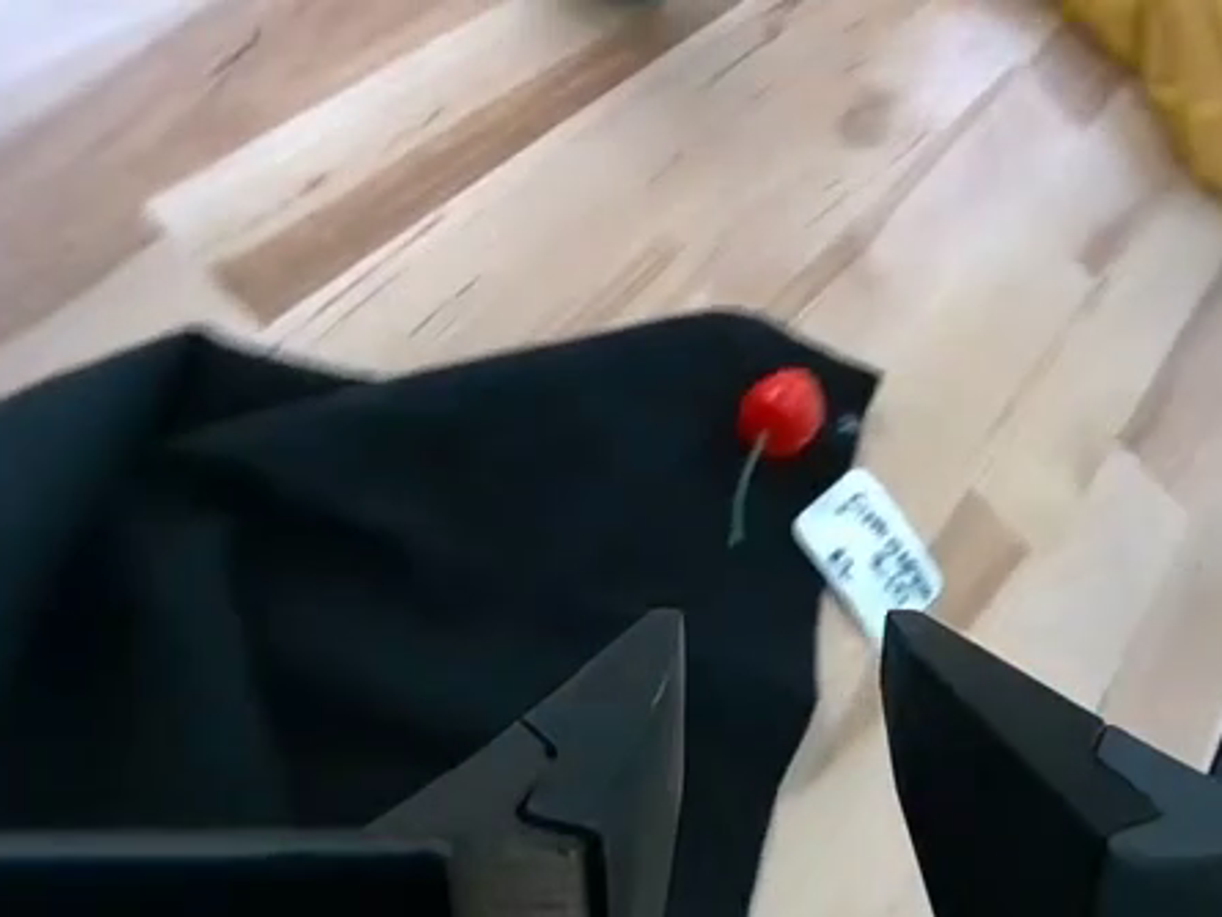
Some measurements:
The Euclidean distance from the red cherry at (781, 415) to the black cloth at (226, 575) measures 15 centimetres.
